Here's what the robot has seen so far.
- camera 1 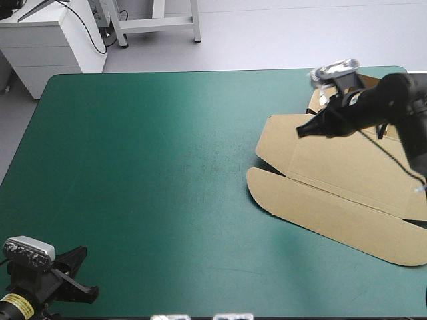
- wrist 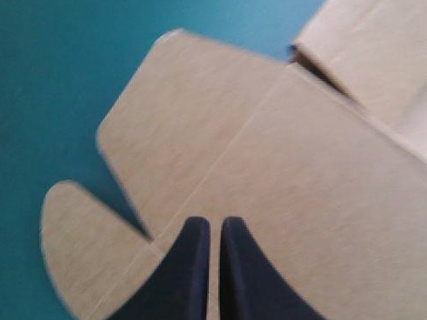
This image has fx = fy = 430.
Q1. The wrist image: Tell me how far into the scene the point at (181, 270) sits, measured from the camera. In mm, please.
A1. It's 90 mm away.

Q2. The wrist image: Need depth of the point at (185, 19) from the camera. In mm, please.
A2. Its depth is about 404 mm.

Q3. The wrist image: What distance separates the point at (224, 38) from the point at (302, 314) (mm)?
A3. Looks like 351 mm.

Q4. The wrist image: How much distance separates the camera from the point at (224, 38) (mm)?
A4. I'd estimate 398 mm.

